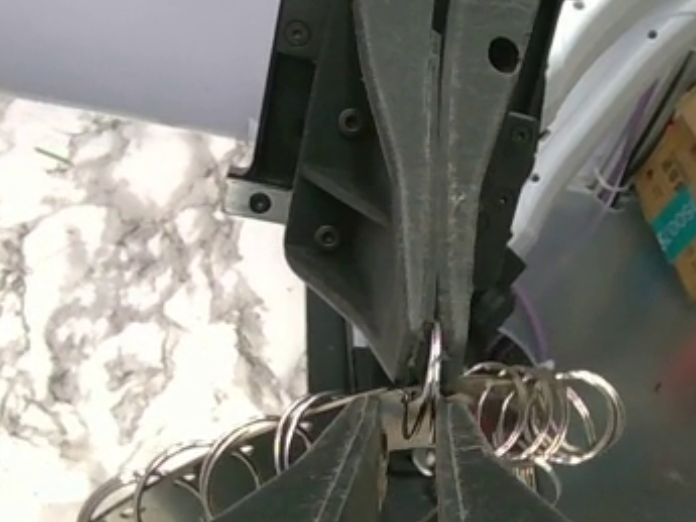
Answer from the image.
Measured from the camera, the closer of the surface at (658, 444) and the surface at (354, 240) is the surface at (354, 240).
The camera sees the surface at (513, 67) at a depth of 7.2 in.
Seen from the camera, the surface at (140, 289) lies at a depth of 23.0 in.
